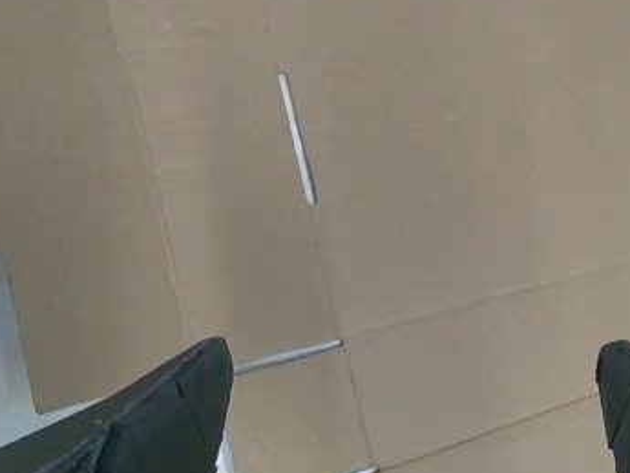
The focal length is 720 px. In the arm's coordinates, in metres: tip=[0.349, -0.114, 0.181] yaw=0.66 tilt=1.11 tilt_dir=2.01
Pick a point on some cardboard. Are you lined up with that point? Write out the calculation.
Cardboard: at (574, 121)
Where the gripper would land if lowered vertically: (270, 382)
Offset right in the picture ≈ 0.158 m
Offset up in the picture ≈ 0.140 m
Picture right, in the arm's axes = (cos(yaw), sin(yaw)) = (cos(0.66), sin(0.66)) = (0.790, 0.613)
Picture up, in the arm's axes = (-sin(yaw), cos(yaw)) = (-0.613, 0.790)
Move = offset right · picture right + offset up · picture up = 0.158 · (0.790, 0.613) + 0.140 · (-0.613, 0.790) = (0.039, 0.207) m
New position = tip + move = (0.349, -0.114) + (0.039, 0.207) = (0.388, 0.093) m
Distance to move = √(0.039² + 0.207²) = 0.211 m
Lined up (within 0.02 m)? 0.211 ≥ 0.02, so no
